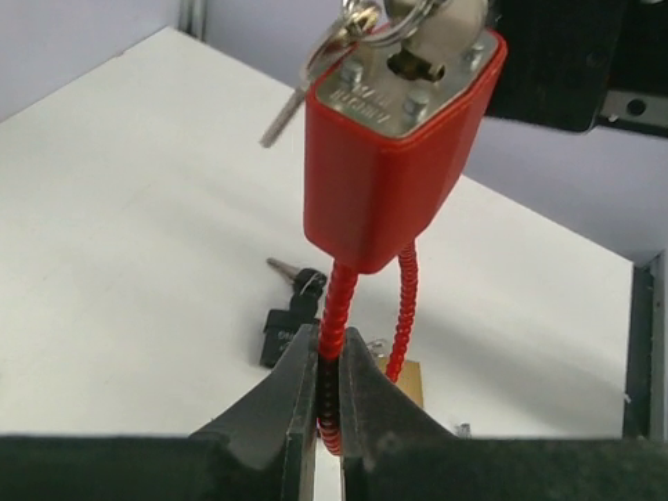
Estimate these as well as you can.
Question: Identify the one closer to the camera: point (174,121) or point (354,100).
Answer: point (354,100)

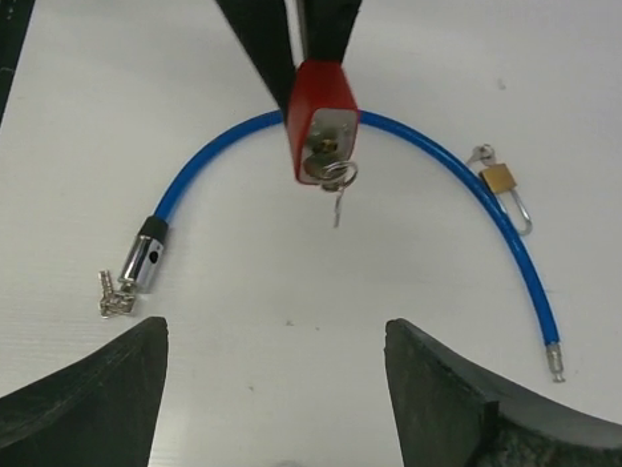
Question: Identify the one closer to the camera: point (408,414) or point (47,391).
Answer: point (47,391)

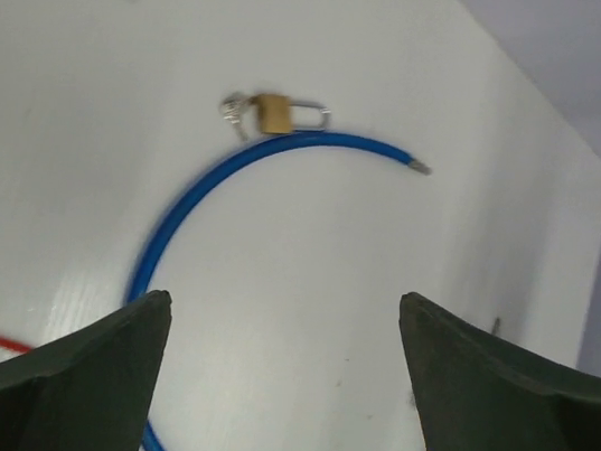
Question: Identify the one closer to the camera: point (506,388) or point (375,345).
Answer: point (506,388)

